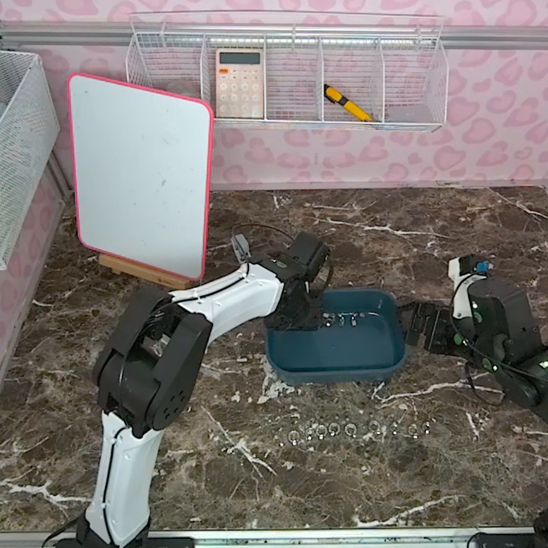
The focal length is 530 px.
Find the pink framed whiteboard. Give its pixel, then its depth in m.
(132, 175), 1.360 m
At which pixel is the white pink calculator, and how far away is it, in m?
(240, 71), 0.964 m
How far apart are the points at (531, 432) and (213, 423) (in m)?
0.53
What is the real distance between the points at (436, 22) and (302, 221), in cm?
48.0
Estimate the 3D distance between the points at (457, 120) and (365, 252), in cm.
34.8
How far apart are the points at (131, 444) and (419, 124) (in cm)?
72.7
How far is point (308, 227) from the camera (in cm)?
115.9
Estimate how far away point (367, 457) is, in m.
0.85
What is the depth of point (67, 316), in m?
1.02
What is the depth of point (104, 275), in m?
1.08
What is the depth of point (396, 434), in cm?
85.8
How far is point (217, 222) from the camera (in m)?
1.18
